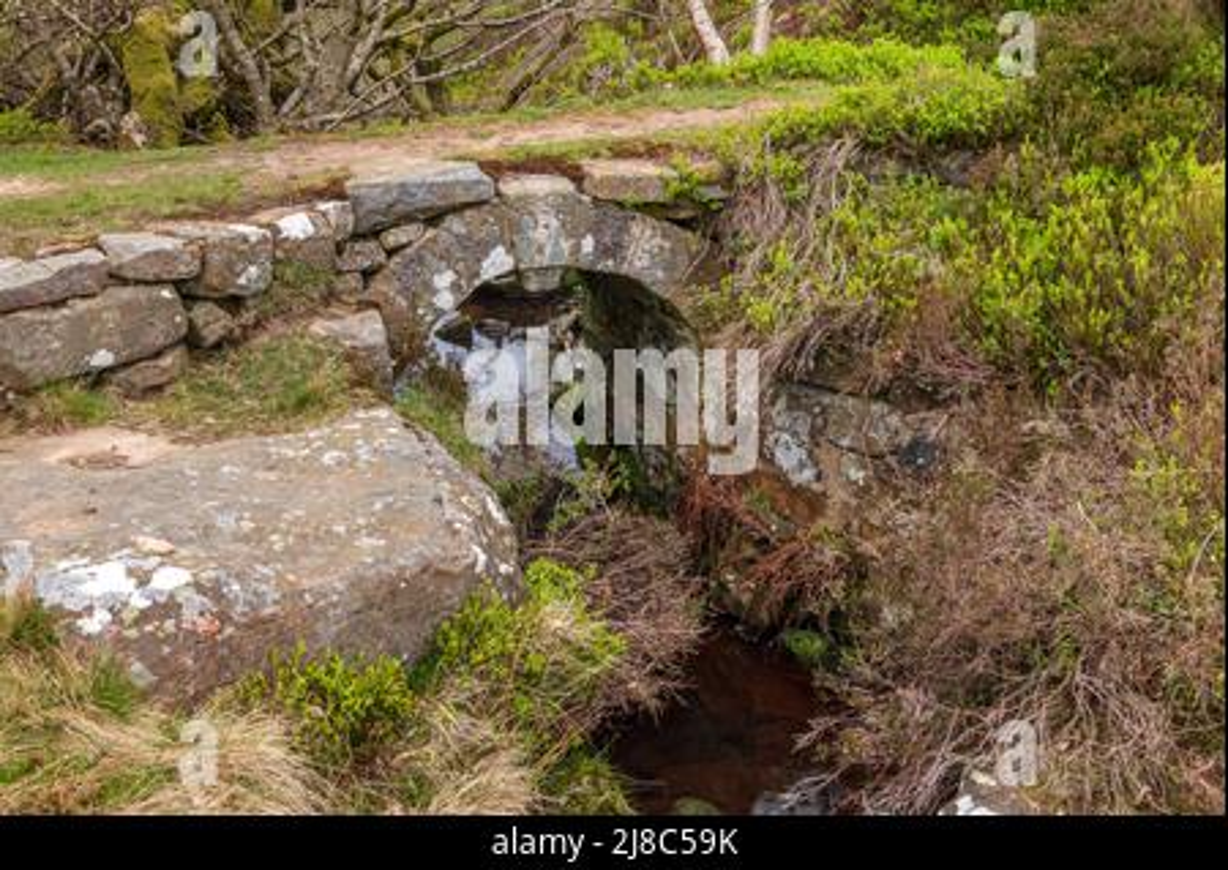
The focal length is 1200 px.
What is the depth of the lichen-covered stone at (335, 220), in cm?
784.4
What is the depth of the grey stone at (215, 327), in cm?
746.5
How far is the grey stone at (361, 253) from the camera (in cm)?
799.2
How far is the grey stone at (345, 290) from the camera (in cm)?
799.6
